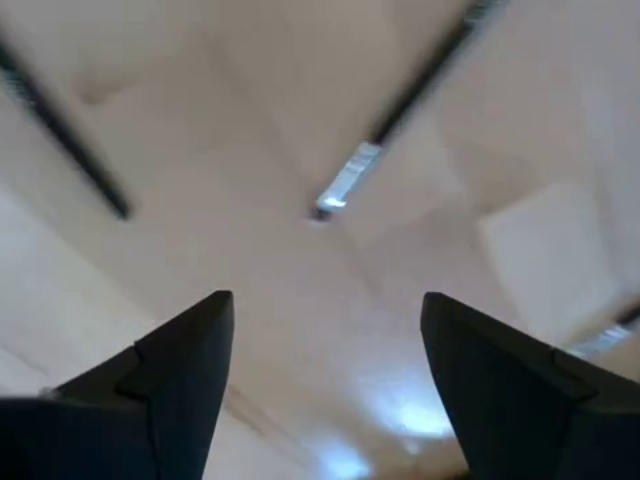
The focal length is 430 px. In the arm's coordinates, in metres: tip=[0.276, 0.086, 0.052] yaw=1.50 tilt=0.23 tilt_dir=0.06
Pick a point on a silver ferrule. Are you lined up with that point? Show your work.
Silver ferrule: at (355, 168)
Spot straight below the gripper: (314, 189)
Error right in the picture ≈ 0.015 m
Error up in the picture ≈ 0.008 m
Picture right, in the arm's axes = (cos(yaw), sin(yaw)) = (cos(1.50), sin(1.50)) = (0.071, 0.997)
Picture up, in the arm's axes = (-sin(yaw), cos(yaw)) = (-0.997, 0.071)
Move = error right × picture right + error up × picture up = 0.015 × (0.071, 0.997) + 0.008 × (-0.997, 0.071) = (-0.007, 0.016) m
Goal = tip + move = (0.276, 0.086) + (-0.007, 0.016) = (0.269, 0.102) m
Distance to move = √((-0.007)² + 0.016²) = 0.017 m
Lined up (within 0.02 m)? 0.017 < 0.02, so yes
